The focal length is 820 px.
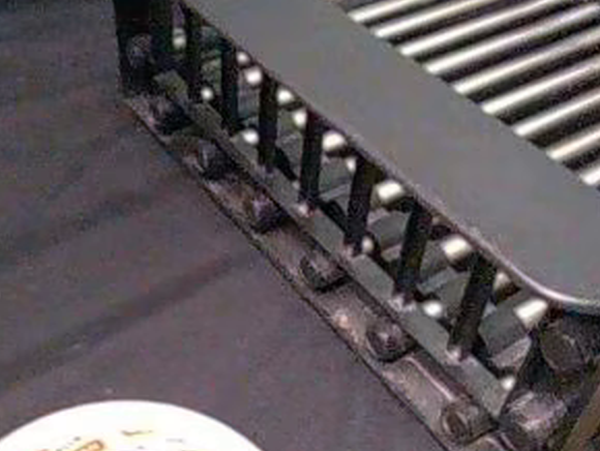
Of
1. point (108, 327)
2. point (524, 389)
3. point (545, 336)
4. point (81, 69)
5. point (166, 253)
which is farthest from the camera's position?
point (81, 69)

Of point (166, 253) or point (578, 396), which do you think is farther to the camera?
point (166, 253)

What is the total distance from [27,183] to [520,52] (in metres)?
0.213

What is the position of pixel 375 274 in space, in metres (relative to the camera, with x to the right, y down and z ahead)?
(0.021, 0.014, 0.237)

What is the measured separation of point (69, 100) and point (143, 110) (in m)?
0.035

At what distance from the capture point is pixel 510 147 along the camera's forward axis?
0.170m

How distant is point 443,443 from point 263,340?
6.1cm

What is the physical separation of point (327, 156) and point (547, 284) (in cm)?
15.9

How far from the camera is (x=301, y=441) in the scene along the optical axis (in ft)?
0.711

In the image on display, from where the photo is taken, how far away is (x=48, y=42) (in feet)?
1.193

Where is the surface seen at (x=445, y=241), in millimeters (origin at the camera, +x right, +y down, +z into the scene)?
(45, 5, 259)

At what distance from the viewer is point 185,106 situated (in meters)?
0.301

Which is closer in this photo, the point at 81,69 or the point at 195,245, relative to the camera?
the point at 195,245

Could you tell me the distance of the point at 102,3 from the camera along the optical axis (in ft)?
1.286

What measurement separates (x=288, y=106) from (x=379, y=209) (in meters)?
0.063

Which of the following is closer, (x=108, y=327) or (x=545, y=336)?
(x=545, y=336)

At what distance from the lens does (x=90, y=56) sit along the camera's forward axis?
1.170ft

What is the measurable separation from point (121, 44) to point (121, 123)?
30mm

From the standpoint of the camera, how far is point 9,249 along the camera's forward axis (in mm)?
265

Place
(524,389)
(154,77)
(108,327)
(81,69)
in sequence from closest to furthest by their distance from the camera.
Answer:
(524,389), (108,327), (154,77), (81,69)

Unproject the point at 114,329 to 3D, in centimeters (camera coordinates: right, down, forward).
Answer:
(-5.6, 3.2, 24.2)

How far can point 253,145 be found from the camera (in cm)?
27.8

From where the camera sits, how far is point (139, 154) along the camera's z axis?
1.007ft
